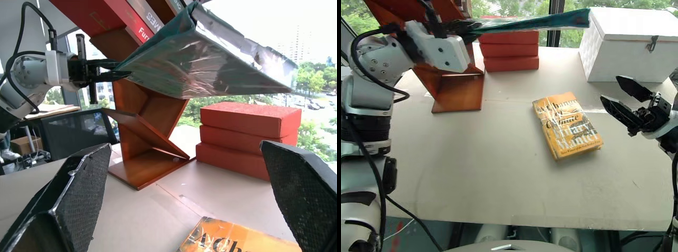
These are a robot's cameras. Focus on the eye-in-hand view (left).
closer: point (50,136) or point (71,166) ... Point (71,166)
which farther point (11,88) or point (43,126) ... Point (43,126)
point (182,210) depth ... 40 centimeters
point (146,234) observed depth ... 35 centimeters
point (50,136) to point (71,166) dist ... 104 centimeters
